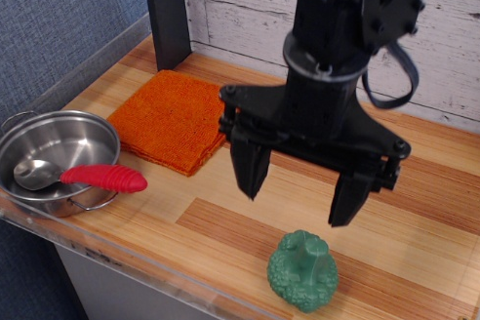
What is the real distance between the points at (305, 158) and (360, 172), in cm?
3.3
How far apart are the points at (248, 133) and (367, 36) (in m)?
0.09
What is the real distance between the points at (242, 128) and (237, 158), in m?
0.02
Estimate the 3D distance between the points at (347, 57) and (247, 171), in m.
0.10
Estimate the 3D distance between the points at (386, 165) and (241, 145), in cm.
7.7
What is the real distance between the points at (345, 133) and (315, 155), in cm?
2.5
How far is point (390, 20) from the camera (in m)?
0.25
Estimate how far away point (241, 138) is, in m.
0.31
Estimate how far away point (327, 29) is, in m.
0.24
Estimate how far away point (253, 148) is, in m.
0.31
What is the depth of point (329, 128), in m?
0.29
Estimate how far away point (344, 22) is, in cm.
23.9
